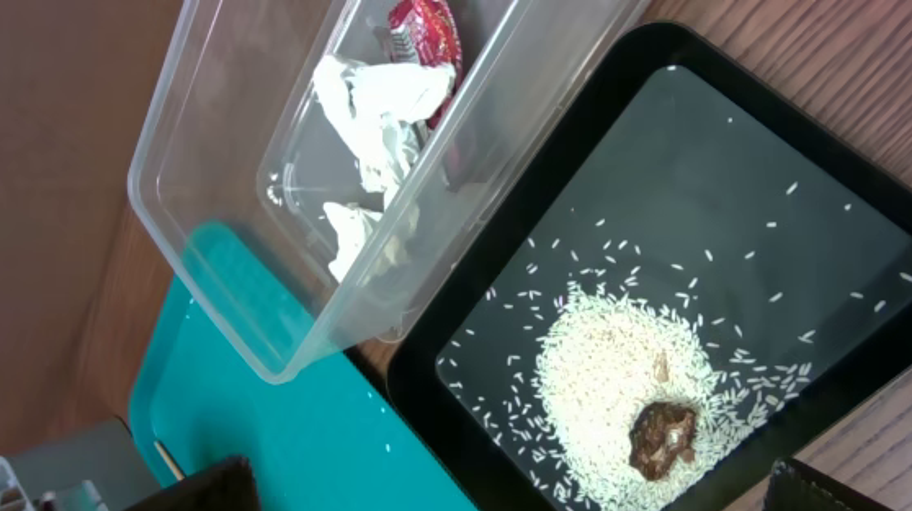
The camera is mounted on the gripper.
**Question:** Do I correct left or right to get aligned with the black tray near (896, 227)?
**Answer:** Right

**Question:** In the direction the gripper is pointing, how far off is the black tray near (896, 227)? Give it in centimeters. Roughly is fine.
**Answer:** 16 centimeters

